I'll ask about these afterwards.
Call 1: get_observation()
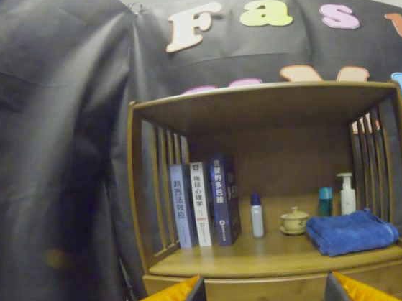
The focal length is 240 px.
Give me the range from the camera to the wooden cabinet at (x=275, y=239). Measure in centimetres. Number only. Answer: 55.5
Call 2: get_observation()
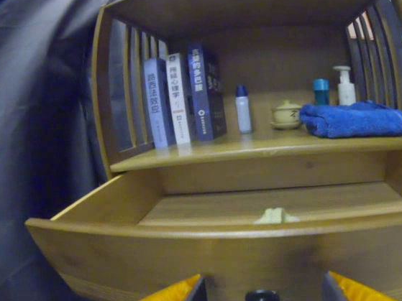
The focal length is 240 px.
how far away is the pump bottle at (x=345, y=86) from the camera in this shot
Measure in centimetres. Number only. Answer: 49.5
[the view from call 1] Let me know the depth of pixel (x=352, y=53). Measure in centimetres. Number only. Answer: 75.3
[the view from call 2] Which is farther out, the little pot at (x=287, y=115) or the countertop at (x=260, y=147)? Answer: little pot
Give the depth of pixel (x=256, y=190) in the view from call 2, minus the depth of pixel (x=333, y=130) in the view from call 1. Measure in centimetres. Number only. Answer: -21.5
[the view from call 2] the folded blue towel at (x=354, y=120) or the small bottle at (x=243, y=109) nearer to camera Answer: folded blue towel
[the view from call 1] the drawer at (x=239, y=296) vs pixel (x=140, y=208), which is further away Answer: pixel (x=140, y=208)
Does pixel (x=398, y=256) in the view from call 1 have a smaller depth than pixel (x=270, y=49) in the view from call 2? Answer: yep
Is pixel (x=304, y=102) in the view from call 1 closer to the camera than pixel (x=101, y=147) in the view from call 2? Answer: nope
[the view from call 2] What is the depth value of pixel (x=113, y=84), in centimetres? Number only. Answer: 77.5
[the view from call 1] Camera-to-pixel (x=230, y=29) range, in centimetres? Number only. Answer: 91.7
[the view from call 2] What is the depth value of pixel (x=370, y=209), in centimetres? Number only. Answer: 28.9
